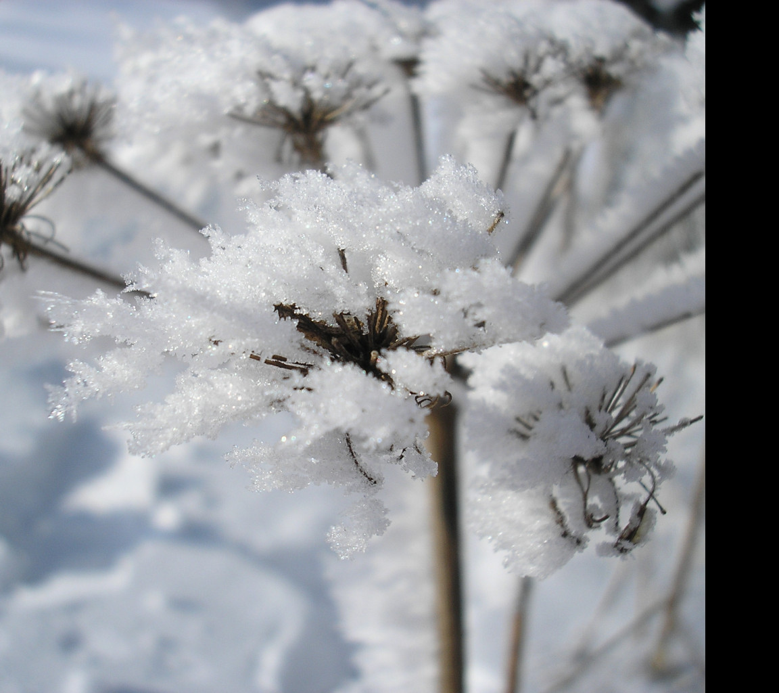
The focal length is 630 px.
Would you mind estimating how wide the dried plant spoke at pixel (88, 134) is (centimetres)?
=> 0.8
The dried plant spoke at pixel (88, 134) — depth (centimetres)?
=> 7.1
